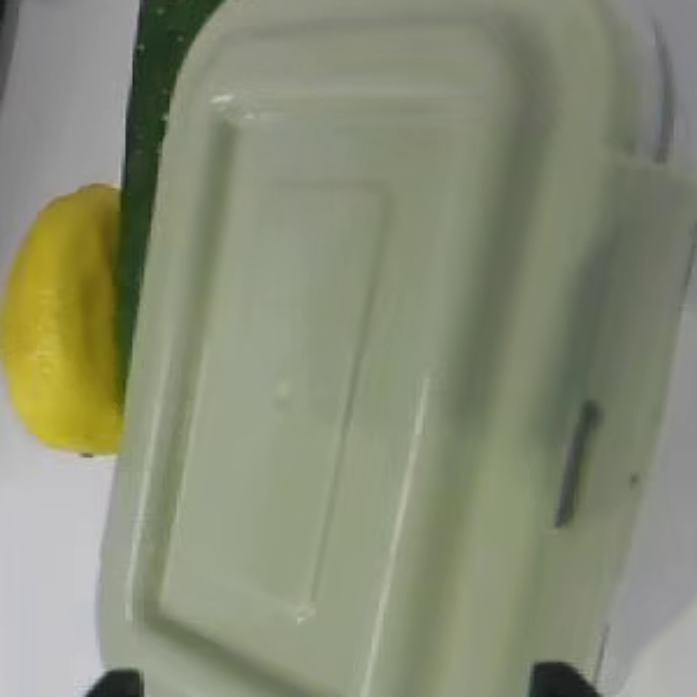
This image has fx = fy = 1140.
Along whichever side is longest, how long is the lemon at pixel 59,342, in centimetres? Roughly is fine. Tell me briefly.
Estimated 7 cm.
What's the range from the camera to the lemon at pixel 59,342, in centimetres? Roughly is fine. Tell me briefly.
Approximately 28 cm.
